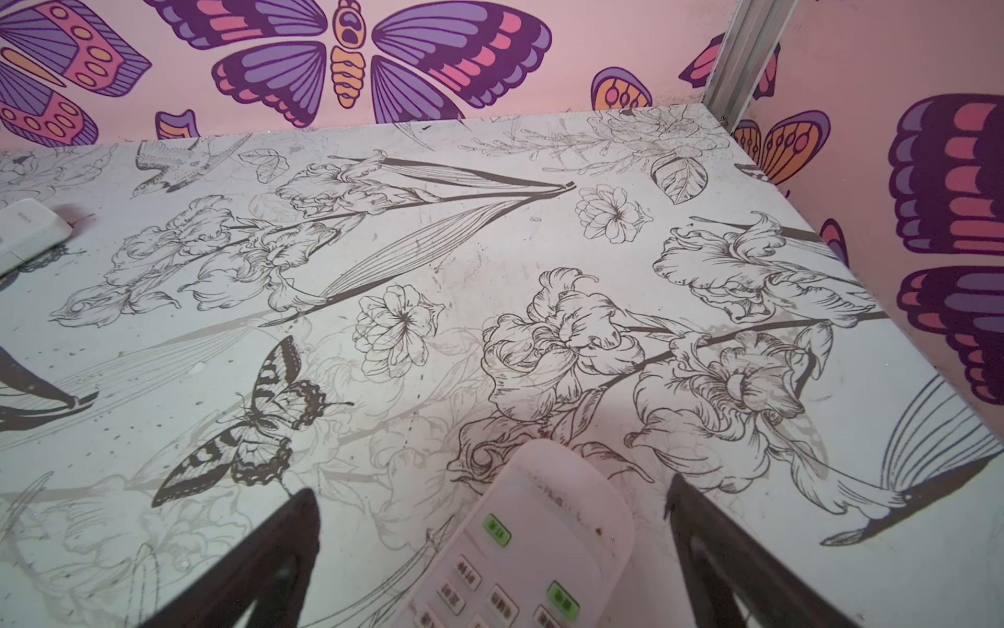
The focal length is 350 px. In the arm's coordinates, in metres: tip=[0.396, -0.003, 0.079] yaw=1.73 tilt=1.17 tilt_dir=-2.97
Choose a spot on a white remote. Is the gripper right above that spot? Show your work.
White remote: pixel (531, 561)
Where the gripper would land: (495, 546)
Error right in the picture ≈ 0.014 m
Error up in the picture ≈ -0.004 m
Picture right, in the arm's axes = (cos(yaw), sin(yaw)) = (cos(1.73), sin(1.73)) = (-0.159, 0.987)
Picture up, in the arm's axes = (-sin(yaw), cos(yaw)) = (-0.987, -0.159)
Move = error right * picture right + error up * picture up = 0.014 * (-0.159, 0.987) + (-0.004) * (-0.987, -0.159) = (0.002, 0.014) m
Goal = tip + move = (0.396, -0.003) + (0.002, 0.014) = (0.398, 0.011) m
Distance to move = sqrt(0.002^2 + 0.014^2) = 0.014 m
Lined up (within 0.02 m)? 0.014 < 0.02, so yes
